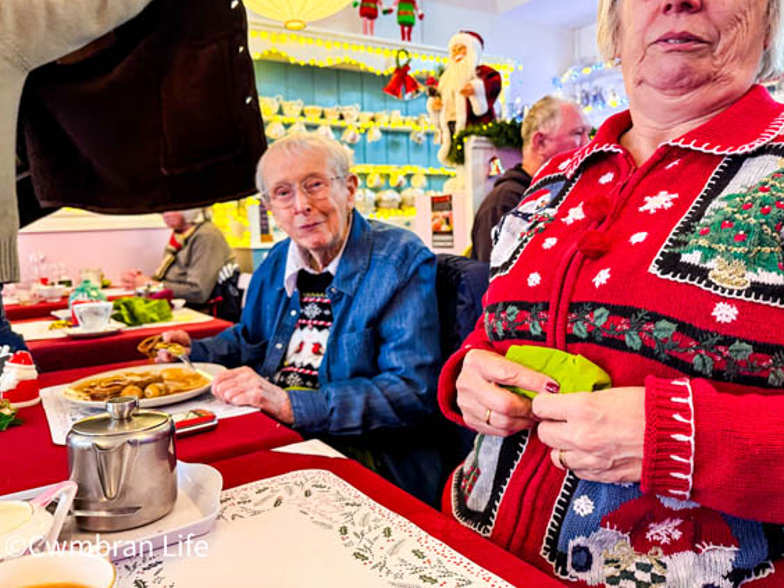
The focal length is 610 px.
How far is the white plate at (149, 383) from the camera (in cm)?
126.3
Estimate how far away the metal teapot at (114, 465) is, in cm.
71.7
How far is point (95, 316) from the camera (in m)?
2.16
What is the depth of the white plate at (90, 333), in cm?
217.6
